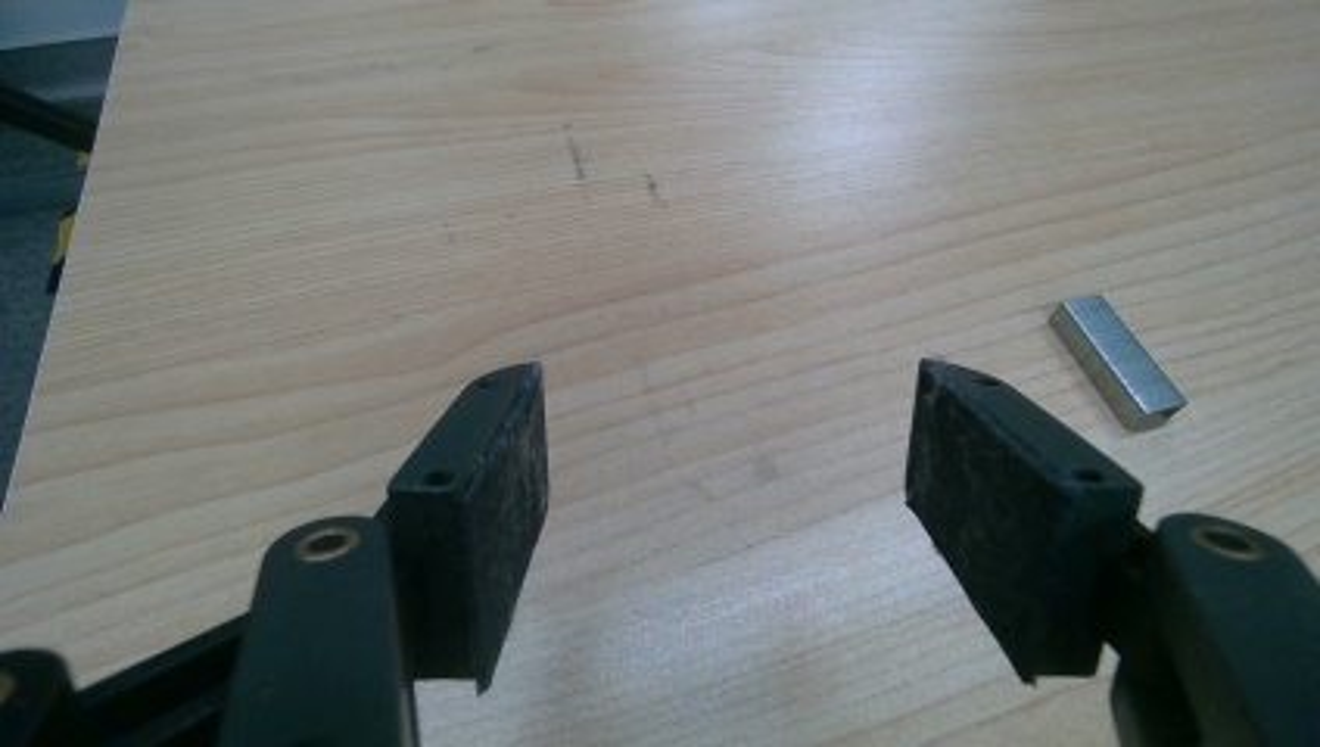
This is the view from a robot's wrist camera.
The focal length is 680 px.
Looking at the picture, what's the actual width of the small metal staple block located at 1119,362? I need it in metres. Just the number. 0.015
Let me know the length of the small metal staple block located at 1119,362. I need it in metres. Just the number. 0.037
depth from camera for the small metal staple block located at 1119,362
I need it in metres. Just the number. 0.168
